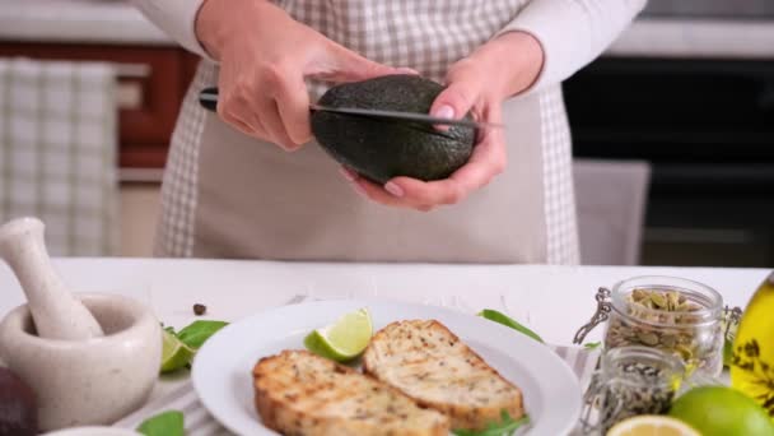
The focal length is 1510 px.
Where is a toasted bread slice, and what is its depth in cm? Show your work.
Pixel: (441, 374)
Endpoints: (373, 337), (522, 414)
Apparent size = sqrt((522 - 373)**2 + (414 - 337)**2) = 168 px
Real size ~ 10.8 cm
Distance from the camera = focal length * real size / apparent size = 1510 * 10.8 / 168 = 97.1 cm
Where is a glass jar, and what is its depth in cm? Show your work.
Pixel: (665, 319)
Endpoints: (597, 300), (723, 337)
Apparent size = sqrt((723 - 597)**2 + (337 - 300)**2) = 131 px
Real size ~ 8.6 cm
Distance from the camera = focal length * real size / apparent size = 1510 * 8.6 / 131 = 99.1 cm
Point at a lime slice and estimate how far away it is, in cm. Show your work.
Pixel: (343, 337)
Endpoints: (308, 349), (371, 324)
Apparent size = sqrt((371 - 308)**2 + (349 - 324)**2) = 68 px
Real size ~ 4.5 cm
Distance from the camera = focal length * real size / apparent size = 1510 * 4.5 / 68 = 99.9 cm
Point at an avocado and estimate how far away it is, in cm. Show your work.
Pixel: (387, 134)
Endpoints: (313, 112), (471, 151)
Apparent size = sqrt((471 - 313)**2 + (151 - 112)**2) = 163 px
Real size ~ 11.2 cm
Distance from the camera = focal length * real size / apparent size = 1510 * 11.2 / 163 = 103.8 cm
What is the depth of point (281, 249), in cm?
129.5
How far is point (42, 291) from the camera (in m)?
0.920
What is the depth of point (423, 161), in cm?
102.8
